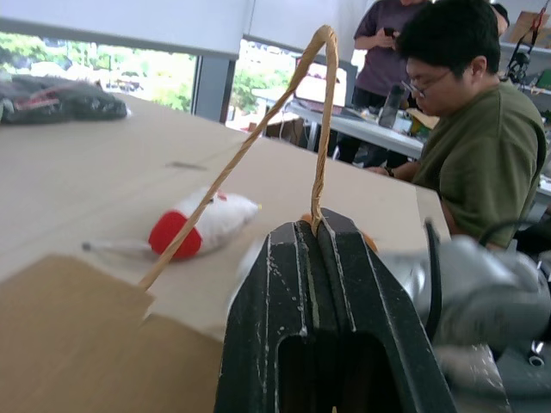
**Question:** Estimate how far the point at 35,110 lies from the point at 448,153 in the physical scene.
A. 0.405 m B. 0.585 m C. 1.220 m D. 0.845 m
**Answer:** D

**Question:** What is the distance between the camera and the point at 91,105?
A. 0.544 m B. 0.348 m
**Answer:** A

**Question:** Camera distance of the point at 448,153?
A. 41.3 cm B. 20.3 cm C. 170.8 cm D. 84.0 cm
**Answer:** D

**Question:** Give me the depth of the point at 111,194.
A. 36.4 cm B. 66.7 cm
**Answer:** A

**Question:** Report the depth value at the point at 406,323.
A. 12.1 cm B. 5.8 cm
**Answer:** B

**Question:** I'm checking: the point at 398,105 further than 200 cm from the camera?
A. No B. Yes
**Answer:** A

